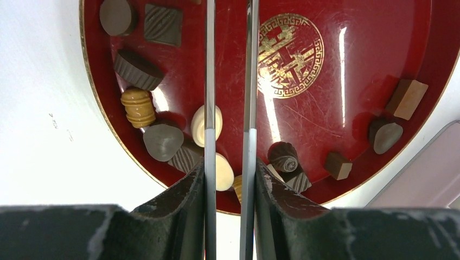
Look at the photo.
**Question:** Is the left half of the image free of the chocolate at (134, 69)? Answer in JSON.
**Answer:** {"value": "no"}

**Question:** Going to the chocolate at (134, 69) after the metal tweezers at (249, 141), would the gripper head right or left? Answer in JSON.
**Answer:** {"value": "left"}

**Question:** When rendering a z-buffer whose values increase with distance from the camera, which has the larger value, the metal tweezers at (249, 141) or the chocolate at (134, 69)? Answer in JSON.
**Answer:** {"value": "the chocolate"}

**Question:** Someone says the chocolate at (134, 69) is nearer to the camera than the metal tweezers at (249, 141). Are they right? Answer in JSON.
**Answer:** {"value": "no"}

